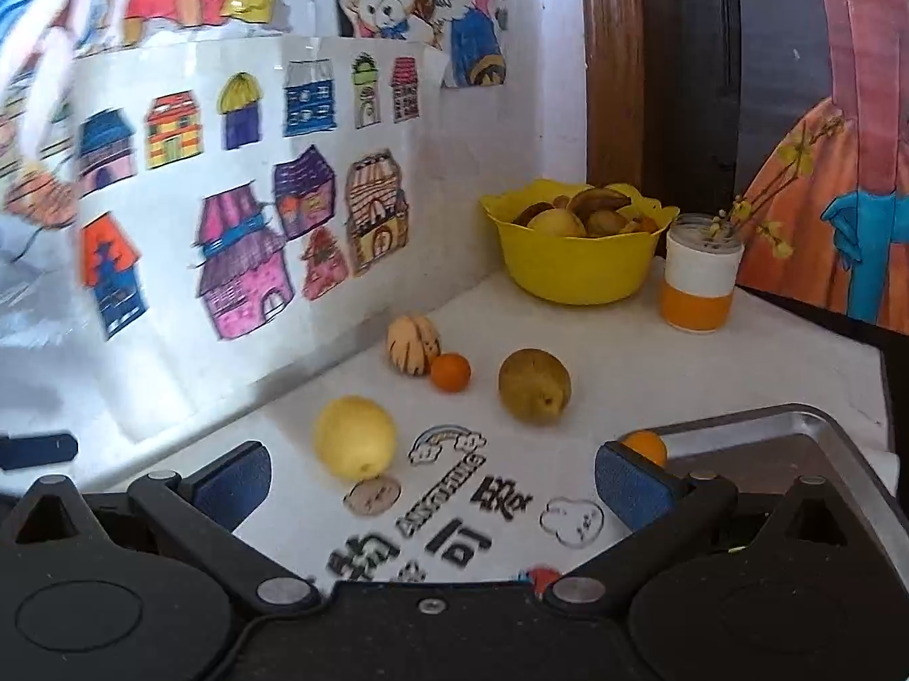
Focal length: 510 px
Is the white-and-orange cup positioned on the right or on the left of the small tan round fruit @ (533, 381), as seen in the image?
Right

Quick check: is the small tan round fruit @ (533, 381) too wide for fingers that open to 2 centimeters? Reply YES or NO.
YES

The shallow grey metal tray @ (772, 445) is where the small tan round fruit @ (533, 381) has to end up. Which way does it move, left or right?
Right

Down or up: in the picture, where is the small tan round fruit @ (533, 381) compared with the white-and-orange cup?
Down

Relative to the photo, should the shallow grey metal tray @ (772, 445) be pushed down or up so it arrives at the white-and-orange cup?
Up

